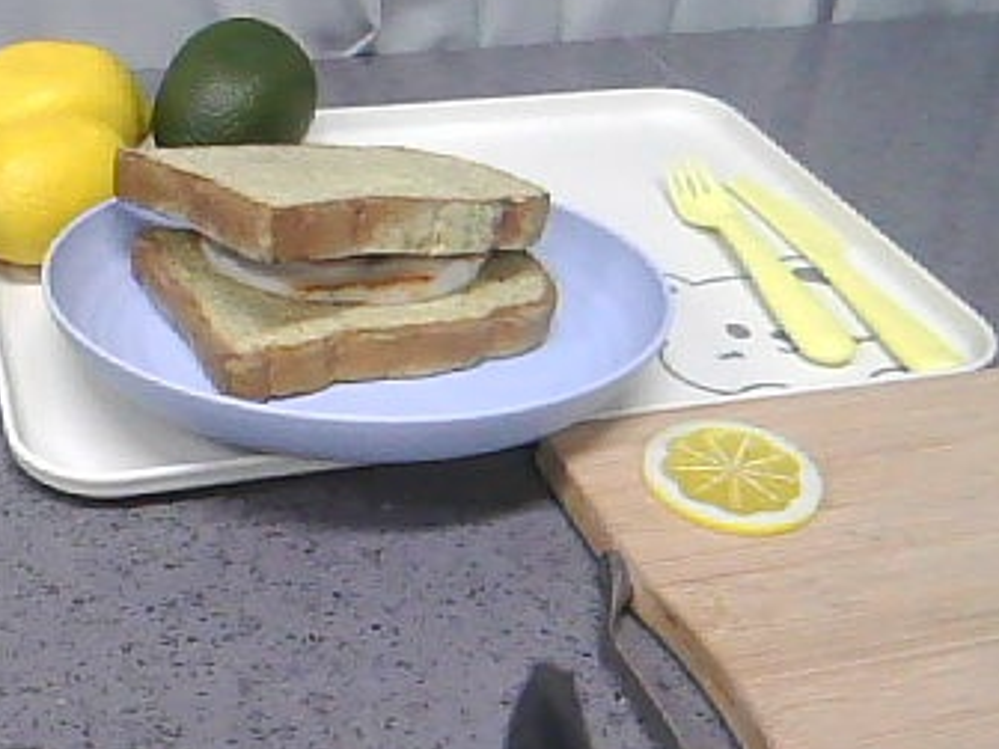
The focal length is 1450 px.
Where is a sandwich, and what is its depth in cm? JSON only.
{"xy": [340, 251], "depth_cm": 47.9}
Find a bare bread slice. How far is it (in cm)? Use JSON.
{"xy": [325, 188], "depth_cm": 48.7}
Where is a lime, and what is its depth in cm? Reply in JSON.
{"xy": [236, 81], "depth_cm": 61.4}
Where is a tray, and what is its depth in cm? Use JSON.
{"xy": [34, 396], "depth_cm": 52.2}
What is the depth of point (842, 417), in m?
0.51
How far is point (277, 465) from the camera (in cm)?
48.1
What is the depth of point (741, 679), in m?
0.41
